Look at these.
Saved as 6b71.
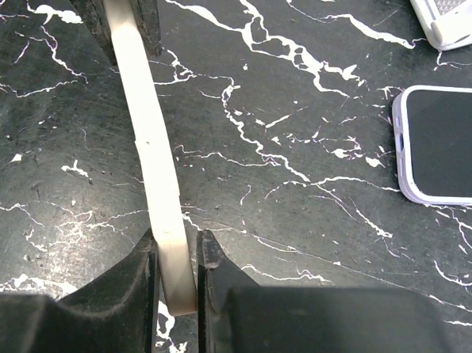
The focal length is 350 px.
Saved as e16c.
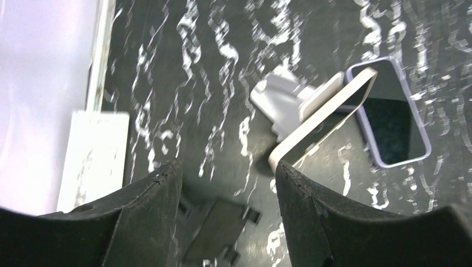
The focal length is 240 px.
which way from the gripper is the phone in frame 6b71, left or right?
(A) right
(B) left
A
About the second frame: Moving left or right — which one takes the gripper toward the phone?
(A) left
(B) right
B
